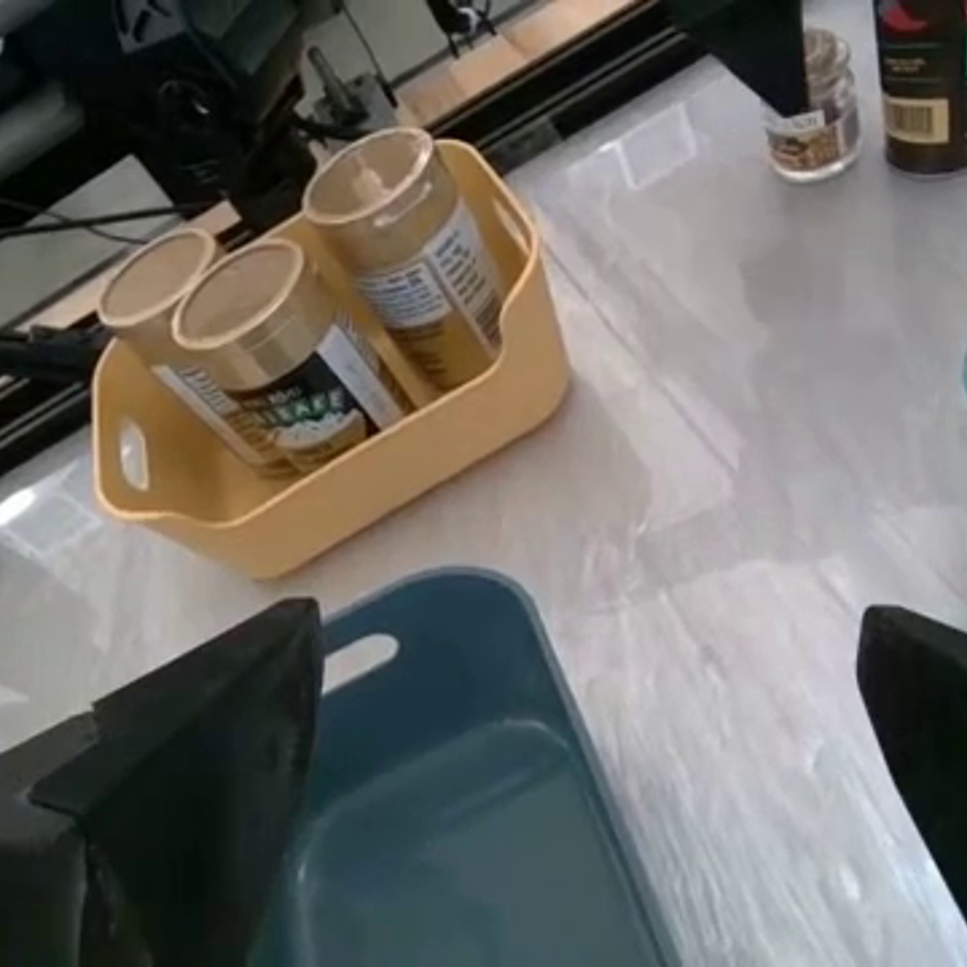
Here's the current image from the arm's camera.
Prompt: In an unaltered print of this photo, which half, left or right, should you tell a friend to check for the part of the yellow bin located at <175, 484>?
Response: left

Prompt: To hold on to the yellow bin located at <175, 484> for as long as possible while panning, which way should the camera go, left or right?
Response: left

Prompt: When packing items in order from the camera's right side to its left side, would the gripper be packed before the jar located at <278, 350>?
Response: yes

